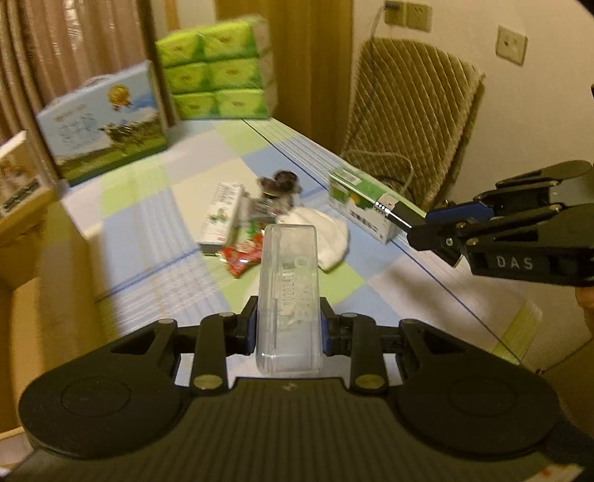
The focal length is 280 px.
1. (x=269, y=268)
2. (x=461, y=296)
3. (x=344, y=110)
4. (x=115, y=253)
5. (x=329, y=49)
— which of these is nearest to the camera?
(x=269, y=268)

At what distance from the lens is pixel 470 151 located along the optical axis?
27.28 inches

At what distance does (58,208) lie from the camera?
0.28 meters

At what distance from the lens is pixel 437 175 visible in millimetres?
736

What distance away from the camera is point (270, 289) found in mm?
135

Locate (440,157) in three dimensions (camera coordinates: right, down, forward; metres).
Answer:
(0.444, -0.227, 0.704)

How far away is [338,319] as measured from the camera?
0.11m

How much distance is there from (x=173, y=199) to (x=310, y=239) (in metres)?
0.37

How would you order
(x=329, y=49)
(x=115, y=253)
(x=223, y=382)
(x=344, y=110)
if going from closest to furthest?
(x=223, y=382)
(x=115, y=253)
(x=329, y=49)
(x=344, y=110)

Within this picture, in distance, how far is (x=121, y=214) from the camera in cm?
43.0

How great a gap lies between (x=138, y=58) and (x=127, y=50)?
0.08 metres

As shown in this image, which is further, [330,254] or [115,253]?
[115,253]

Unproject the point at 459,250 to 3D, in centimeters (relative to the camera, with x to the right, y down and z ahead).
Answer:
(10.8, 1.0, 15.2)

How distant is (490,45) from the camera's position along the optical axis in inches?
17.63

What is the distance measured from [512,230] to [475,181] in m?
0.80

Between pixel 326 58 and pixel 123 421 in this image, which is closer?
pixel 123 421

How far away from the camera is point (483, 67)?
50.5 cm

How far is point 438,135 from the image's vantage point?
682mm

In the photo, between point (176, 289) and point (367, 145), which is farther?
point (367, 145)

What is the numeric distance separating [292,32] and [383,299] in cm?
79.0

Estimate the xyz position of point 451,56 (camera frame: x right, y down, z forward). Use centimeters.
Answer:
(43.6, -48.1, 53.6)

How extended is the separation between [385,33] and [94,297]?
102.9 cm

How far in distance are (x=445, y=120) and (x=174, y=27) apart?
0.97 metres
